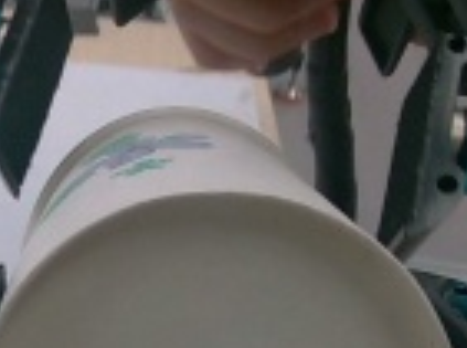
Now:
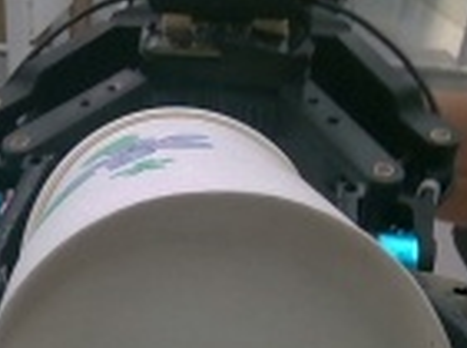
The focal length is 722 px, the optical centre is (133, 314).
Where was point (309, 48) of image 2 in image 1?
out of view
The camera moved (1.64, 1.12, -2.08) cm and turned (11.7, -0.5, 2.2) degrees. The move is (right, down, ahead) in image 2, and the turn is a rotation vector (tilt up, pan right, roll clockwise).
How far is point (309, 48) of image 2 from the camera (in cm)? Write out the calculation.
Match in image 1: out of view, so can't triangulate
Estimated depth ≈ 20.4 cm
